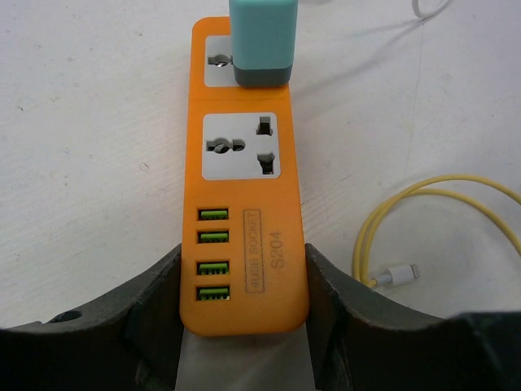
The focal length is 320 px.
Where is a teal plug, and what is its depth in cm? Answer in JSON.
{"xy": [263, 24], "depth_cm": 12.3}
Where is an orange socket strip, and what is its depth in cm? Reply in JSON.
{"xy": [250, 291], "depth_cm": 11.7}
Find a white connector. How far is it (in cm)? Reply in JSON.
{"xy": [402, 274], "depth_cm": 16.1}
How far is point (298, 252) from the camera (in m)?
0.123
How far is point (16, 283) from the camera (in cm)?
13.8
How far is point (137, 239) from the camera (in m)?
0.151
